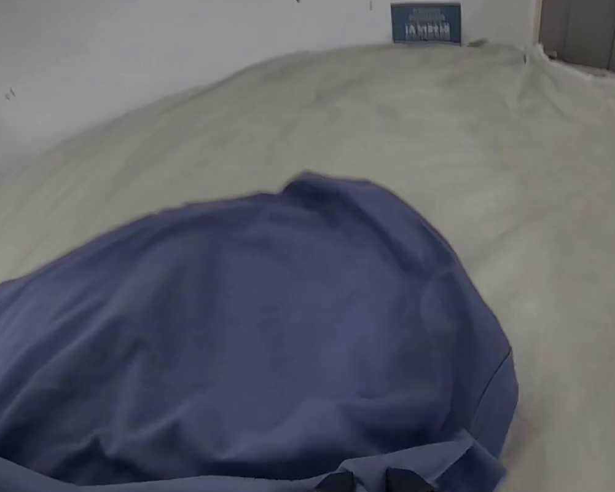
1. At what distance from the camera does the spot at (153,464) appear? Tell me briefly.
The spot at (153,464) lies at roughly 14.6 centimetres from the camera.
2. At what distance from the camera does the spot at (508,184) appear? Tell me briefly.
The spot at (508,184) lies at roughly 25.1 centimetres from the camera.
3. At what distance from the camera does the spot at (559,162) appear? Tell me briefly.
The spot at (559,162) lies at roughly 26.2 centimetres from the camera.
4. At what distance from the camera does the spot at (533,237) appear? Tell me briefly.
The spot at (533,237) lies at roughly 20.4 centimetres from the camera.
